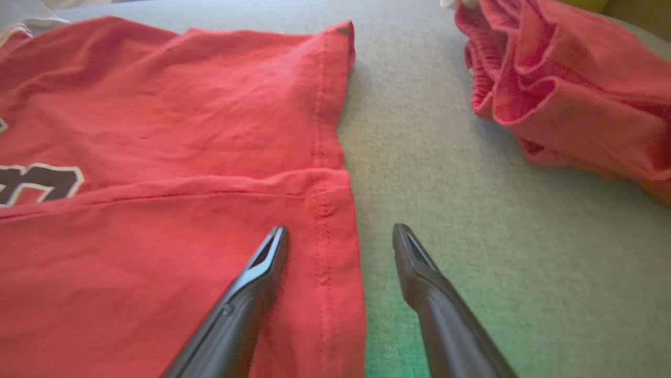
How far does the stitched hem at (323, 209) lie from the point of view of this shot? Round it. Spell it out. Eleven centimetres
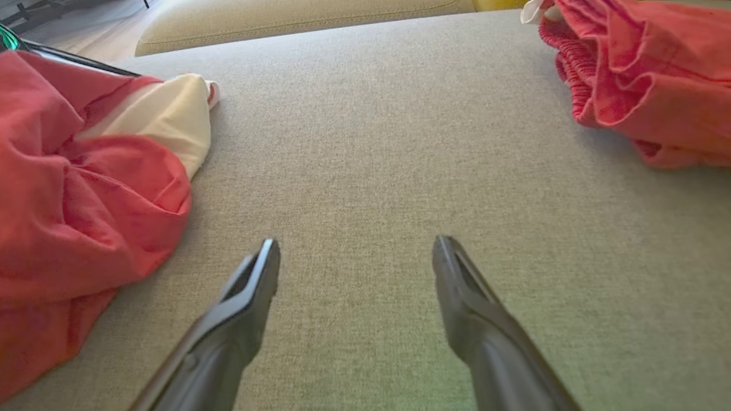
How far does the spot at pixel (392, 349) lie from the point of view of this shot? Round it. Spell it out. Fourteen centimetres
